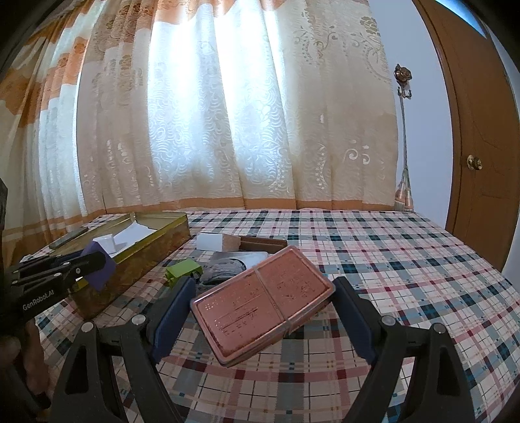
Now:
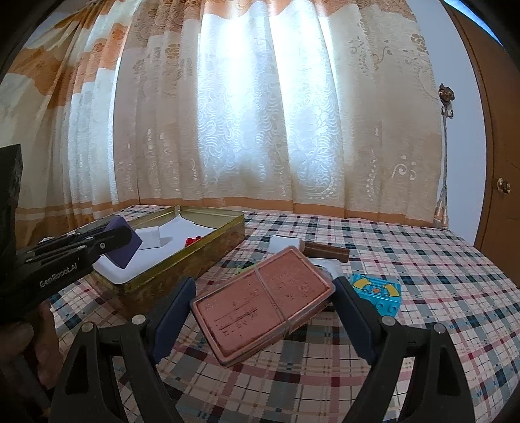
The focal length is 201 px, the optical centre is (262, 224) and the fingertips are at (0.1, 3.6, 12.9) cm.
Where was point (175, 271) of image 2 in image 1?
[116, 272]
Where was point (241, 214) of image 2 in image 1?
[184, 215]
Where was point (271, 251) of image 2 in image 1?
[208, 249]
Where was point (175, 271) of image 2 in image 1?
[117, 271]
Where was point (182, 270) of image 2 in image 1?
[123, 270]
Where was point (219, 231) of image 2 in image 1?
[158, 233]
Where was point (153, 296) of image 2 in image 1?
[99, 295]
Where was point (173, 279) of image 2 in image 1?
[114, 279]
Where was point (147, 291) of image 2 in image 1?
[92, 290]
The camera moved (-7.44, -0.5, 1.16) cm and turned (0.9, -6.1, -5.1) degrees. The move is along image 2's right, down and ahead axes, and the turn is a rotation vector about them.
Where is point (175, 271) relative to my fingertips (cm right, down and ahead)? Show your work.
Match in image 1: (116, 272)
Lens distortion: too large to triangulate
Estimated depth ≈ 22.0 cm
Right of the camera ≈ -10.5 cm
Down from the camera ≈ 5.7 cm
From the fingertips = (right, down, depth) - fingertips = (-10.5, 5.7, 22.0) - (0.1, 3.6, 12.9) = (-10.6, 2.1, 9.1) cm
Is that point where the fingertips would close? no
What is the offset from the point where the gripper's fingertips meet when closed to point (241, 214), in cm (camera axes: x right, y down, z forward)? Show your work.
Match in image 1: (184, 215)
Lens distortion: too large to triangulate
Estimated depth ≈ 37.6 cm
Right of the camera ≈ -3.9 cm
Down from the camera ≈ -1.7 cm
From the fingertips = (right, down, depth) - fingertips = (-3.9, -1.7, 37.6) - (0.1, 3.6, 12.9) = (-4.0, -5.3, 24.7) cm
Is that point where the fingertips would close? no
